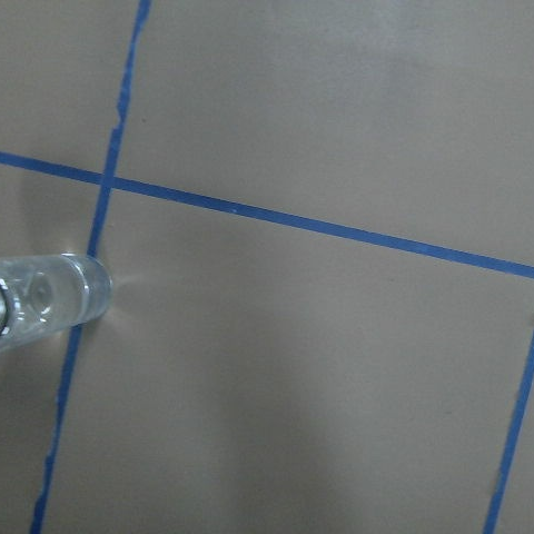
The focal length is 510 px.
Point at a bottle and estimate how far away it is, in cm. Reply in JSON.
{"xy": [11, 300], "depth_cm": 31.9}
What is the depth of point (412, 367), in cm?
46.1
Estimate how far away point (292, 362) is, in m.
0.458
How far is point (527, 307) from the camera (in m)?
0.459
